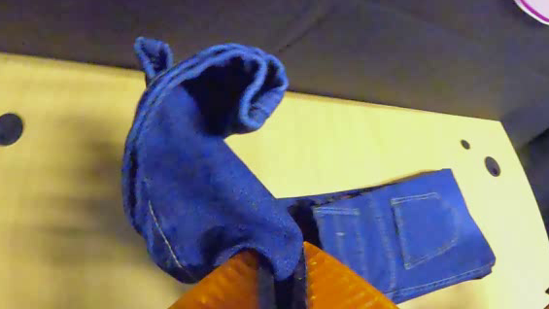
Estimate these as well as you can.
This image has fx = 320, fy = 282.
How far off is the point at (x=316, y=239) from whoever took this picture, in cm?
around 35.5 cm
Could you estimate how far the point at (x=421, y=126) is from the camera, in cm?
around 54.3 cm
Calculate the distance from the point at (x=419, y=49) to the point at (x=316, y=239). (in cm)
around 27.9 cm
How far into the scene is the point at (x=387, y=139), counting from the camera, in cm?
around 50.6 cm
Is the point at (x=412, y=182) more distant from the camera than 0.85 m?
no
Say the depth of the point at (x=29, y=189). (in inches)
around 11.8 in
